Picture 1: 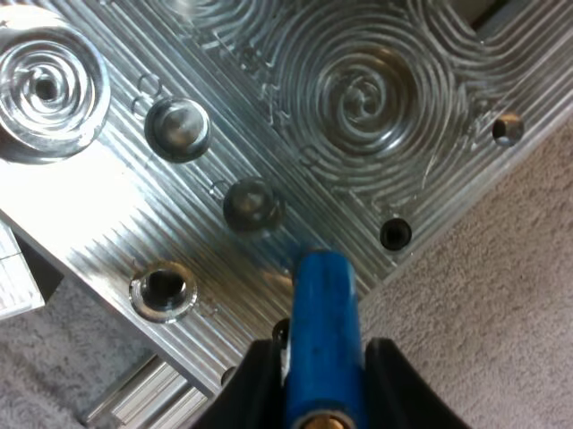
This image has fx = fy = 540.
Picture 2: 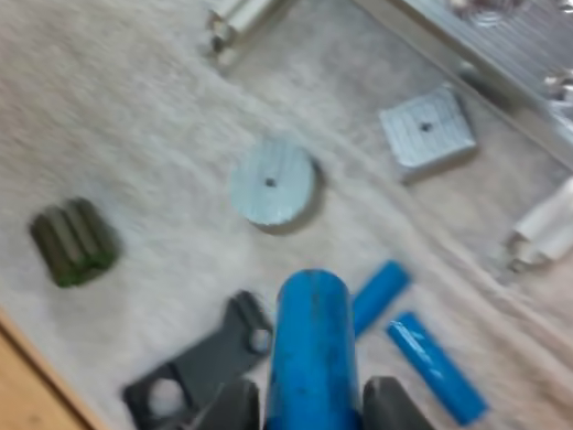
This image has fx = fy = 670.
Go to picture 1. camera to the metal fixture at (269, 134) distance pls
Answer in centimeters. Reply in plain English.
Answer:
Relative to the camera, the metal fixture at (269, 134) sits at a depth of 15.9 cm.
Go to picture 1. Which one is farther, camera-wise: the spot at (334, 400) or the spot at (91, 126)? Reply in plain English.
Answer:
Between the spot at (334, 400) and the spot at (91, 126), the object deeper in the scene is the spot at (91, 126).
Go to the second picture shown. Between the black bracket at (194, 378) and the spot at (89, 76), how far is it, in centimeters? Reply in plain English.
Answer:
The segment joining the spot at (89, 76) and the black bracket at (194, 378) has a length of 21.9 cm.
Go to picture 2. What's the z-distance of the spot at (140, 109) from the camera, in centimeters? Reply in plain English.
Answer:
The spot at (140, 109) has a depth from the camera of 44.0 cm.
